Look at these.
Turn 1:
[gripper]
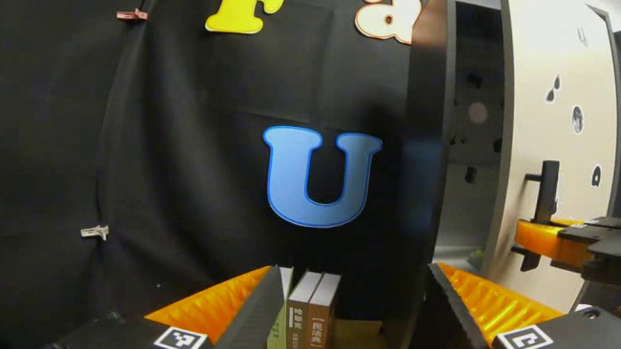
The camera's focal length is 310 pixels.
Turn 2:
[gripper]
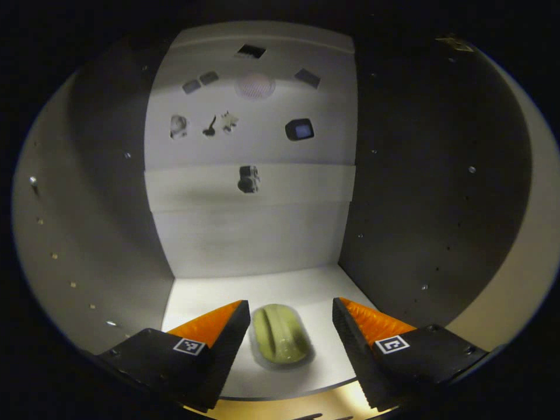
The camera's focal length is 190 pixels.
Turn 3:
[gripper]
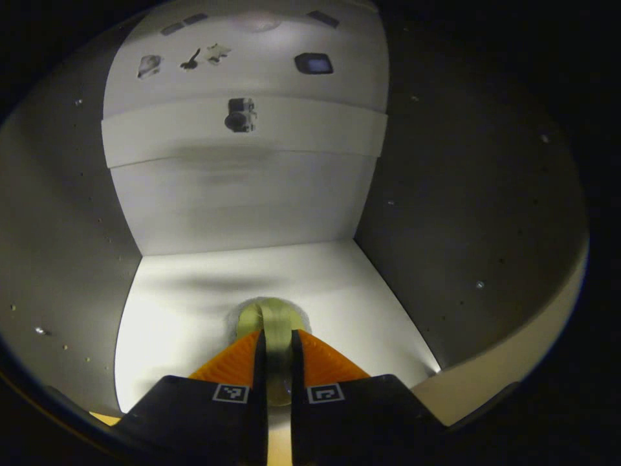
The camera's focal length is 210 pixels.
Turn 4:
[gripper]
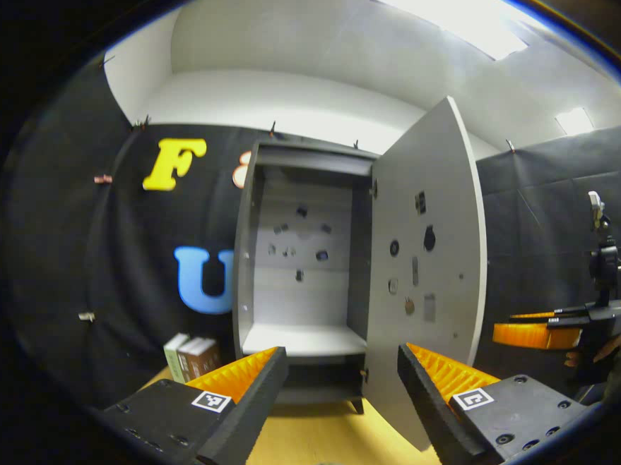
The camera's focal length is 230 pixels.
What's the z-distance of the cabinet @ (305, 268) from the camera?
86.4cm
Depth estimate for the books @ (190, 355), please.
52.8cm
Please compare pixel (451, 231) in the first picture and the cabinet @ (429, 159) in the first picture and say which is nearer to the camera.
the cabinet @ (429, 159) in the first picture
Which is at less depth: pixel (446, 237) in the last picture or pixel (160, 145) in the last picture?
pixel (446, 237) in the last picture
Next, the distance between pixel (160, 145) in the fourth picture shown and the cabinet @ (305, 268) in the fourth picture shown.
108.9cm
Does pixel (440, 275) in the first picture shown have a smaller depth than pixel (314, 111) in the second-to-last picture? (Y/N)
Y
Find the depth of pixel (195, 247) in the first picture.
86.0cm
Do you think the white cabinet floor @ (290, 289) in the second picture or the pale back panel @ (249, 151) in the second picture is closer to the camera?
the pale back panel
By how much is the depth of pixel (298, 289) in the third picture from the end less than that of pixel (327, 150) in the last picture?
34.5cm
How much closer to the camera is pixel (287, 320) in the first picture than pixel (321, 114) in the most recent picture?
71.0cm
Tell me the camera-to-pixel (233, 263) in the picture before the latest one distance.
28.0cm
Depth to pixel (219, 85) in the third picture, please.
15.4cm
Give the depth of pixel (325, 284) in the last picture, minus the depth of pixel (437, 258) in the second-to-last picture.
65.7cm
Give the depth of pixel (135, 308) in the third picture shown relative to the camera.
16.9cm
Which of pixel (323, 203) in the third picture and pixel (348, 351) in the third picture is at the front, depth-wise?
pixel (348, 351) in the third picture
